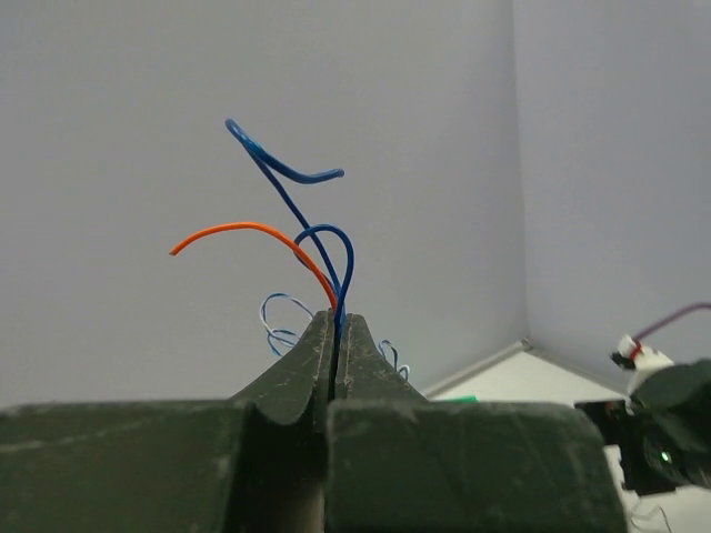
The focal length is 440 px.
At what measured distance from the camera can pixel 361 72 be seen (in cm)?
74.7

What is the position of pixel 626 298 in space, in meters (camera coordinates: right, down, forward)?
(0.549, 0.052, 0.885)

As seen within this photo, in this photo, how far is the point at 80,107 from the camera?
56.2 cm

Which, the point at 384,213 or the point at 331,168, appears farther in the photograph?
the point at 384,213

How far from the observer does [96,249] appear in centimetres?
61.5

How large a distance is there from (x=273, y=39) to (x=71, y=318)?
20.09 inches

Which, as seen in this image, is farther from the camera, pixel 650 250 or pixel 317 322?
pixel 650 250

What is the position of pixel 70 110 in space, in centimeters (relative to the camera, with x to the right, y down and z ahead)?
(-37.4, -21.1, 55.8)

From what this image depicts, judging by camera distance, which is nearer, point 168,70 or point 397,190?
point 168,70

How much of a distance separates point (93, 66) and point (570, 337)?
106.2 centimetres

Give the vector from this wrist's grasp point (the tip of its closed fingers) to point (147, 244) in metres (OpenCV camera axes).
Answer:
(-0.310, -0.058, 0.497)

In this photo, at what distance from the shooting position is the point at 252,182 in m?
0.70

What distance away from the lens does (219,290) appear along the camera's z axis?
0.72 m

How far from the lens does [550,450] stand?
32 mm

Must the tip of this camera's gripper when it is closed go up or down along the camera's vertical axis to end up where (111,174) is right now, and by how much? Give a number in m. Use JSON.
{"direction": "up", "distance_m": 0.153}

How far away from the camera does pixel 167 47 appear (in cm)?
59.4

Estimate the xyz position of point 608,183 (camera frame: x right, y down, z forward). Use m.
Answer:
(0.490, -0.175, 0.846)

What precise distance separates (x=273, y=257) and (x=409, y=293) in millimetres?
313

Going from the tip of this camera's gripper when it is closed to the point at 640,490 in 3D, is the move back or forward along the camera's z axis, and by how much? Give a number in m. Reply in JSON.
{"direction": "forward", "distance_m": 0.295}

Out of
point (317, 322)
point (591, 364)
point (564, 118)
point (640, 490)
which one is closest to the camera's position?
point (317, 322)

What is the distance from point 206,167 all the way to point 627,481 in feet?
2.20

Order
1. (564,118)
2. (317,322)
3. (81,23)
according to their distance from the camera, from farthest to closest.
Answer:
1. (564,118)
2. (81,23)
3. (317,322)

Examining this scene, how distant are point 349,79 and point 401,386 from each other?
74.3 centimetres

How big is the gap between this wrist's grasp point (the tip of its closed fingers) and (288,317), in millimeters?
657

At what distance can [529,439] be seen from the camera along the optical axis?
32 mm

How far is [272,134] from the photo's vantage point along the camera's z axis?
698mm

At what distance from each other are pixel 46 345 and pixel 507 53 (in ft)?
3.21
